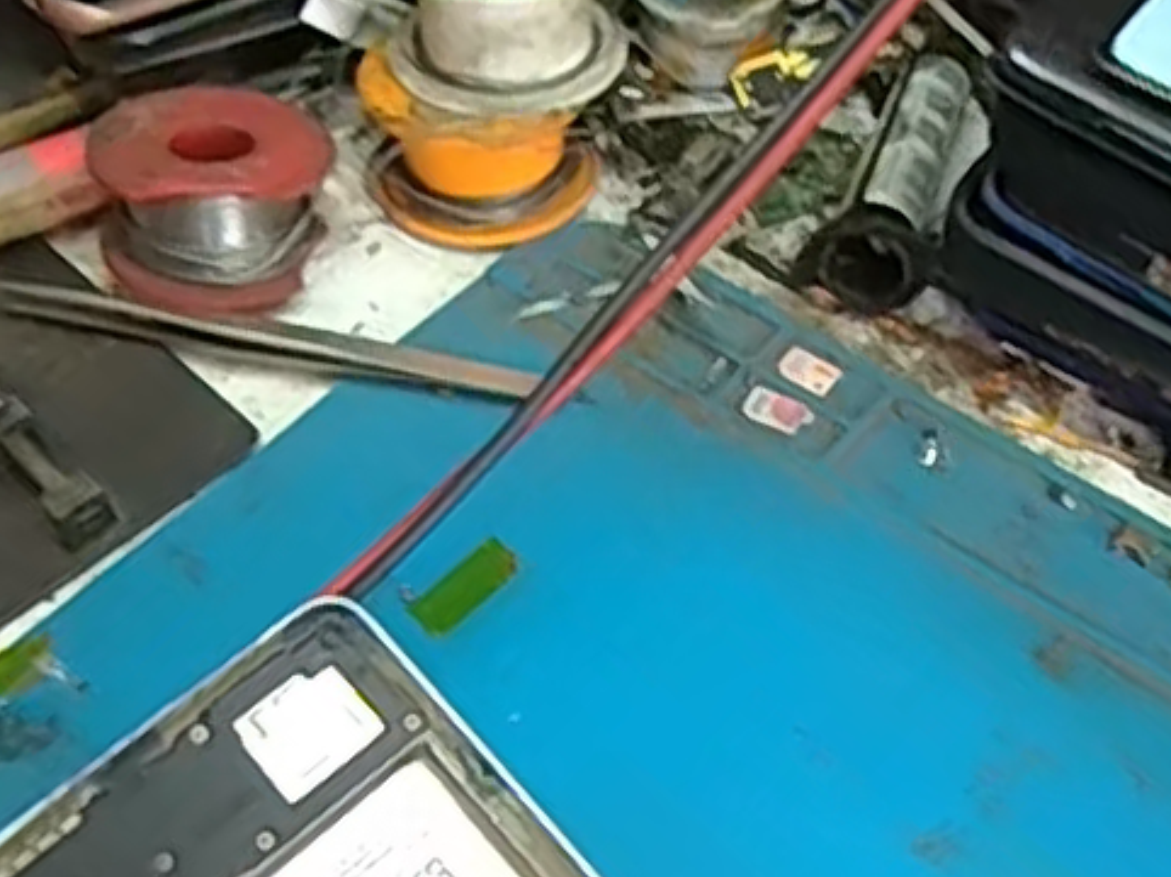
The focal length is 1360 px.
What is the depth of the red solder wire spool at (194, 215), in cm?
30.5
